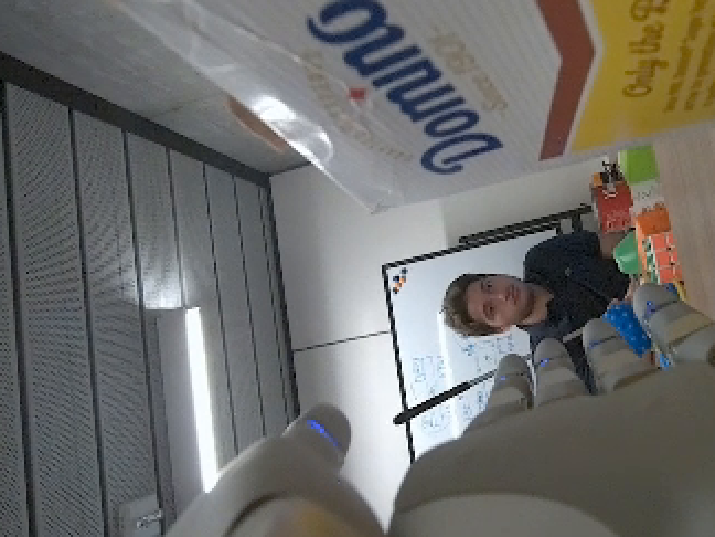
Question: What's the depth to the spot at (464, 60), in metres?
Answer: The depth is 0.09 m.

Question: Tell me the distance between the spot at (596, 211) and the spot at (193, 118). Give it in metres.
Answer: approx 1.79 m

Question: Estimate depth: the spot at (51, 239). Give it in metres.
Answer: That's 1.66 m.

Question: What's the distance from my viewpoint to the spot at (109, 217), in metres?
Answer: 1.85 m or so.

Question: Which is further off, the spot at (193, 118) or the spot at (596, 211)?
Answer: The spot at (193, 118) is the farther one.

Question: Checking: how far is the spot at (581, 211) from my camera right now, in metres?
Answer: Roughly 1.84 m from the viewpoint.

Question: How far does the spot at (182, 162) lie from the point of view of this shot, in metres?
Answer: Approximately 2.20 m.

